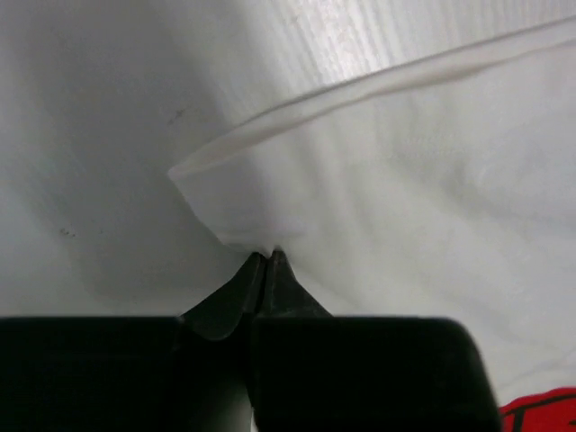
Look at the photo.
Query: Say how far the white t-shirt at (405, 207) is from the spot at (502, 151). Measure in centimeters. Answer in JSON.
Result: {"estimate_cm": 4.3}
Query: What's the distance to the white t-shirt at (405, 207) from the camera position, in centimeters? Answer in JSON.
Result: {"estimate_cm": 14.5}
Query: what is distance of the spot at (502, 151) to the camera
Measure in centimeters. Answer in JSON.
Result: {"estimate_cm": 13.8}
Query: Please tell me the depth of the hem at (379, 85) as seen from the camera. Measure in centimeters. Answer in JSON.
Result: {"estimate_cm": 12.0}
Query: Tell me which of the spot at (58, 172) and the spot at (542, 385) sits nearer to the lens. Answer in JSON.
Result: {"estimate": "spot at (58, 172)"}
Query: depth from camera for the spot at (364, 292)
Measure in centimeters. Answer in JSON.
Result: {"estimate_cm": 16.6}
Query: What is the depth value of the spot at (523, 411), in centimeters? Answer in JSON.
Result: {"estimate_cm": 23.6}
